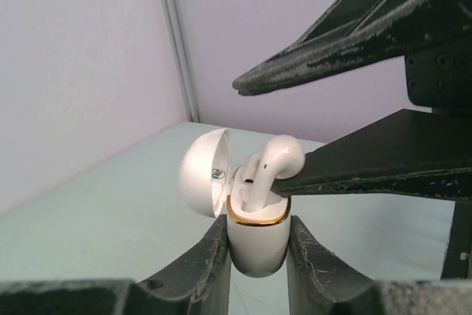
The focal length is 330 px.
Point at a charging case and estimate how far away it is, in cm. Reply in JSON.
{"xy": [212, 187], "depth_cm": 11.1}
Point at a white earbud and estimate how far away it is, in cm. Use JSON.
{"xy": [277, 162], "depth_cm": 10.6}
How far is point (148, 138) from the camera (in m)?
0.841
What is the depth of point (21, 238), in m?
0.528
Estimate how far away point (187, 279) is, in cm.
7.8
